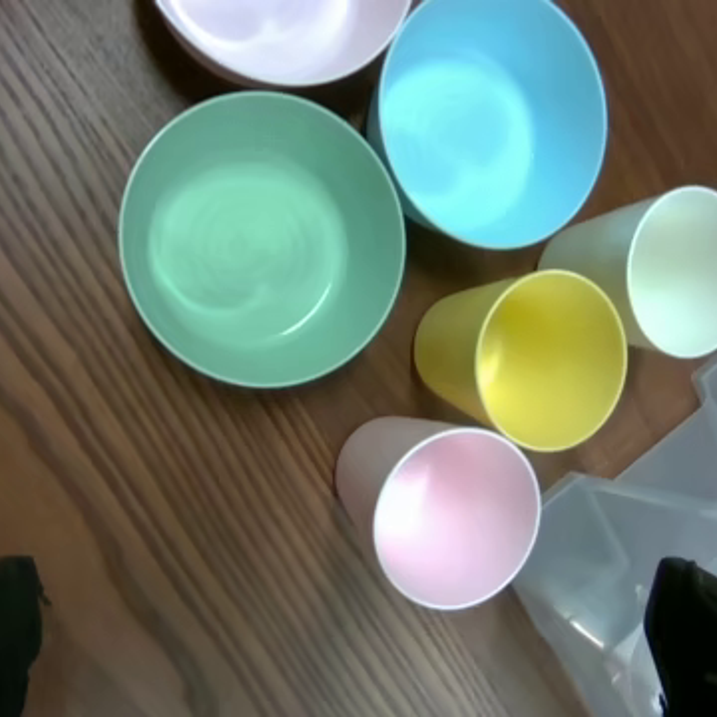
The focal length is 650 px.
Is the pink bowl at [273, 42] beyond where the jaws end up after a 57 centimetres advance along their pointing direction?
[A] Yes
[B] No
[B]
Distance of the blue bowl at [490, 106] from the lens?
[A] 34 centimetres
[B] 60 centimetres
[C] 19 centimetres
[A]
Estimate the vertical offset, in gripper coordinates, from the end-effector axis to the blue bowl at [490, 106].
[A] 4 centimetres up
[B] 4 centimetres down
[A]
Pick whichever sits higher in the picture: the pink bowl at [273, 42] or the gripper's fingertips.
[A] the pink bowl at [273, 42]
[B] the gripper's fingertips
[A]
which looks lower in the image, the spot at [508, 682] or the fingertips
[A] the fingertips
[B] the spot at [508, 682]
[B]
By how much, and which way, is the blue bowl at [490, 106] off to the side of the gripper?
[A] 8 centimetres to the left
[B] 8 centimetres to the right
[B]
